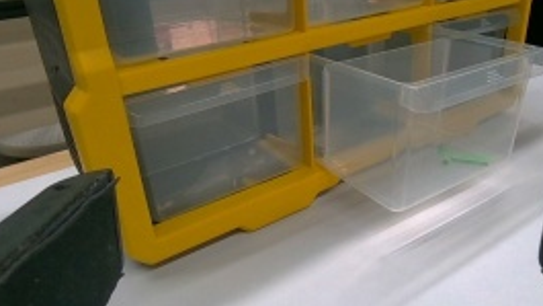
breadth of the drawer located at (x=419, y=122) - 135 millimetres.
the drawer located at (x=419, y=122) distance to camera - 241 millimetres.
